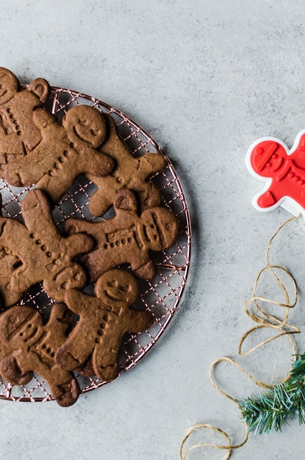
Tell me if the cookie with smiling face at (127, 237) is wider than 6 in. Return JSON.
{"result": false}
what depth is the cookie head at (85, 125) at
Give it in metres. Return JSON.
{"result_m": 0.520}
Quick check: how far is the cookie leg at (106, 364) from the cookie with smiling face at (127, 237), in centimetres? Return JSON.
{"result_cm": 10.2}
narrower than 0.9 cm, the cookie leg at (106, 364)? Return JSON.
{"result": false}
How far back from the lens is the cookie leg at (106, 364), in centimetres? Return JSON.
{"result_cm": 52.2}
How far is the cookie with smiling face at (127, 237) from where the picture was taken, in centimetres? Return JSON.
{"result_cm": 52.1}
